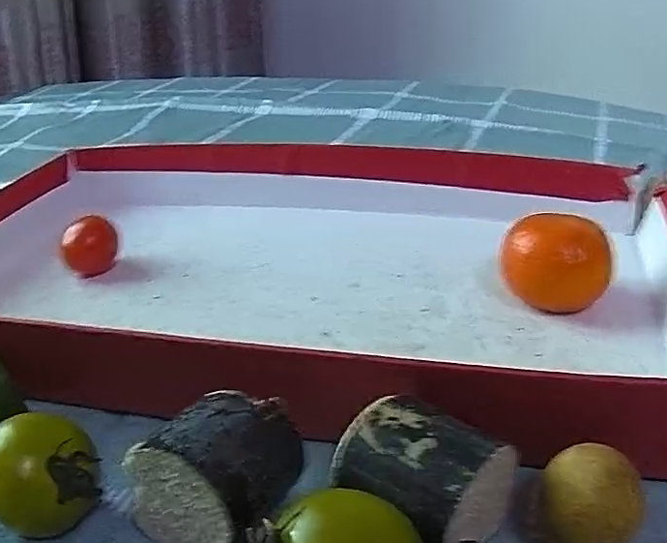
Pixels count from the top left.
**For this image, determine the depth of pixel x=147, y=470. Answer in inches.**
6.4 inches

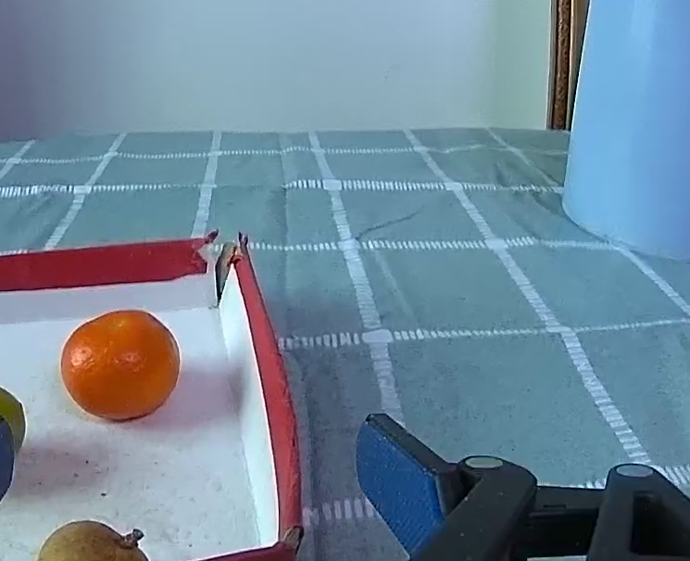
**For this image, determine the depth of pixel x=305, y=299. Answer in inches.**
13.4 inches

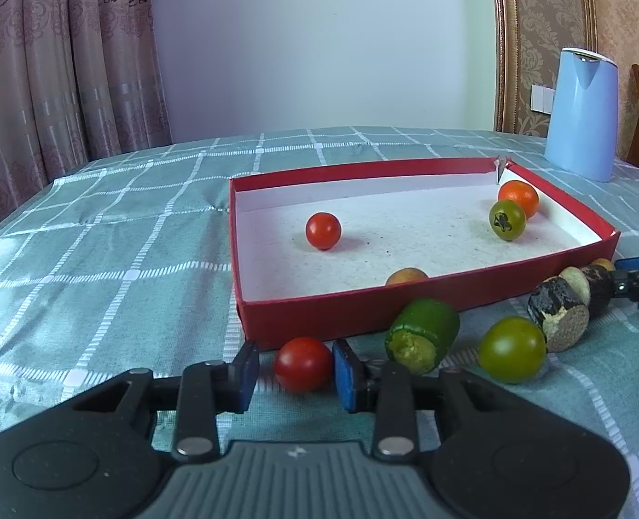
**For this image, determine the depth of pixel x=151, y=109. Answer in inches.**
43.4 inches

